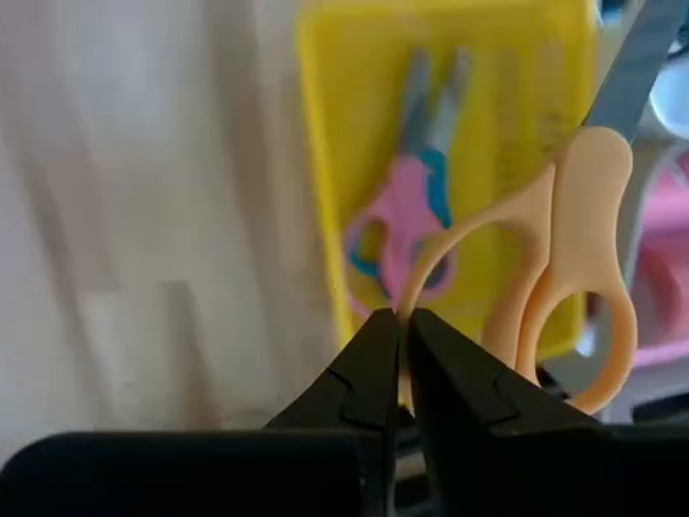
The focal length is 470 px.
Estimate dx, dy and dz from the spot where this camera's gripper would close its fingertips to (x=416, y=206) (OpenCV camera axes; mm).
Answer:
(19, -43, 110)

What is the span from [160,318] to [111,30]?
0.12 metres

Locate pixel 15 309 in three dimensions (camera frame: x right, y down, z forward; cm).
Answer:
(-13.9, 2.2, 20.3)

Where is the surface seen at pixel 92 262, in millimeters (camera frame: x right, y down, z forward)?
(-108, 2, 206)

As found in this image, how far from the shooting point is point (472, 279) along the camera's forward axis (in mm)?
250

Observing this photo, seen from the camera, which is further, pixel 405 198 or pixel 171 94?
pixel 405 198

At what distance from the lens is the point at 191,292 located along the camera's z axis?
8.70 inches

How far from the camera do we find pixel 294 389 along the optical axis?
251 mm

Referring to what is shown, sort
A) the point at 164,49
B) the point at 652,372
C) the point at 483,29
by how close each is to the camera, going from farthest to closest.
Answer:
the point at 652,372 → the point at 483,29 → the point at 164,49

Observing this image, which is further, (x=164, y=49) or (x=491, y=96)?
(x=491, y=96)

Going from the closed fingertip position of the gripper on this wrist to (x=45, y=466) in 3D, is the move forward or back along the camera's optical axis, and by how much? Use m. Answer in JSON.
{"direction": "back", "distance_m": 0.074}

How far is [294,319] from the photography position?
0.24m

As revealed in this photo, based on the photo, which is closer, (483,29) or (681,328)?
(681,328)

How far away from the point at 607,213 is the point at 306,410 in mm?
73

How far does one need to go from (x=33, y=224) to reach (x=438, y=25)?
0.19 metres

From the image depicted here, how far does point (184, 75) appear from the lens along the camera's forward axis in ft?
0.64

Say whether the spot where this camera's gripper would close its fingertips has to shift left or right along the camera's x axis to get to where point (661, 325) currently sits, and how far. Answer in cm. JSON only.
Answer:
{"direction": "right", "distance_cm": 12.1}

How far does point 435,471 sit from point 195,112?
6.79 inches

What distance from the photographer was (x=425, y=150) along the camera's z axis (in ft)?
0.71

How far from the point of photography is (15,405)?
8.45 inches

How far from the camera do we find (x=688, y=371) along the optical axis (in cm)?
24.8

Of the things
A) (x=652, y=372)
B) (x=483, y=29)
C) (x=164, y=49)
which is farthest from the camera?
(x=652, y=372)

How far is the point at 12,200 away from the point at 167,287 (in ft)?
0.23

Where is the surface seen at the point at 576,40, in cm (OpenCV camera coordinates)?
(9.2, -8.6, 18.0)

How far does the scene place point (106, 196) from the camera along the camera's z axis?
20.0 centimetres

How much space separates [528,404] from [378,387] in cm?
2.1

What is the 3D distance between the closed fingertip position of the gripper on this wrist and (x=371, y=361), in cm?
3.3
